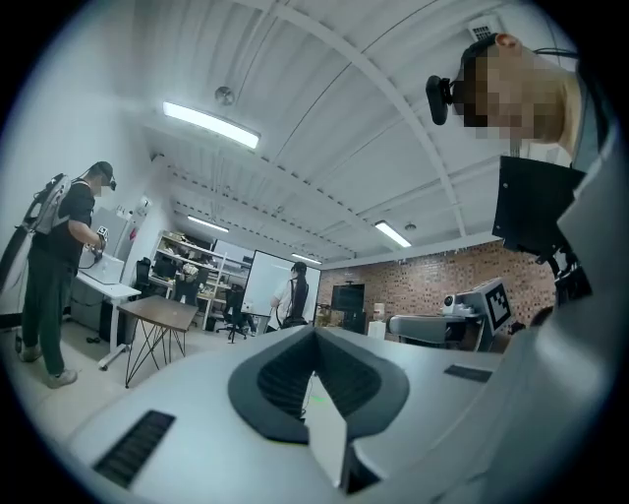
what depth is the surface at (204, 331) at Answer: About 3330 millimetres
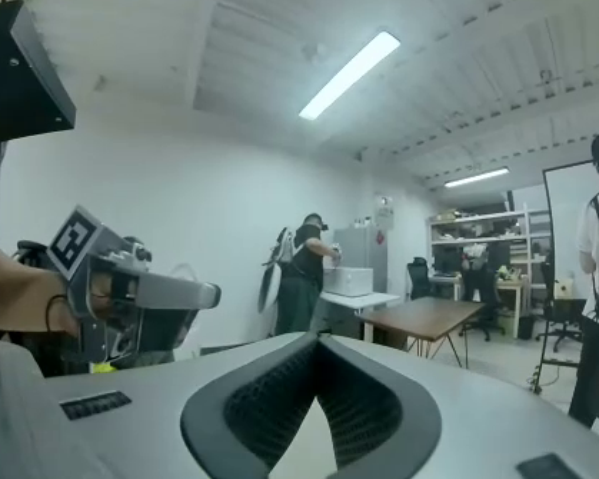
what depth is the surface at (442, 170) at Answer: About 5240 millimetres
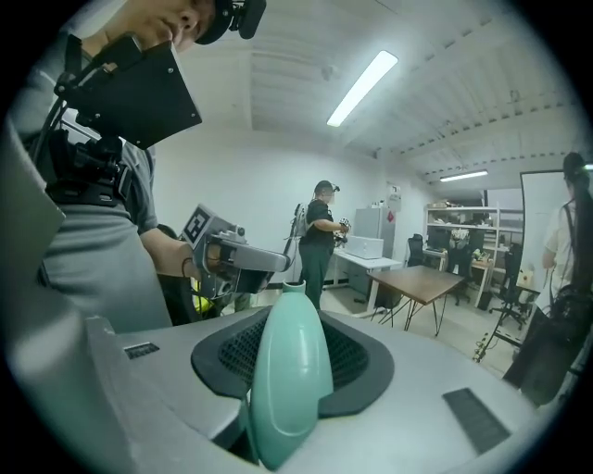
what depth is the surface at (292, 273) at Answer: About 3291 millimetres
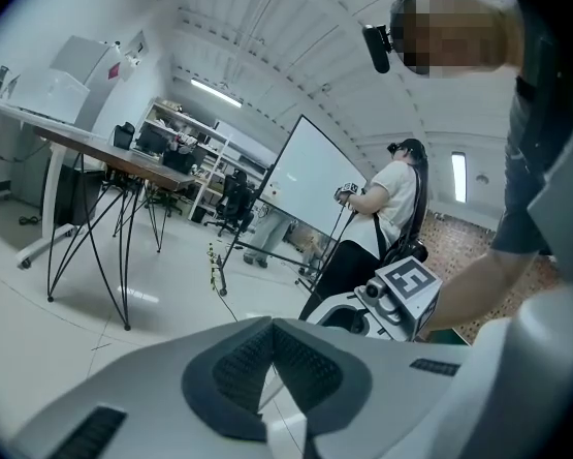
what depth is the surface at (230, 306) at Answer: About 1462 millimetres
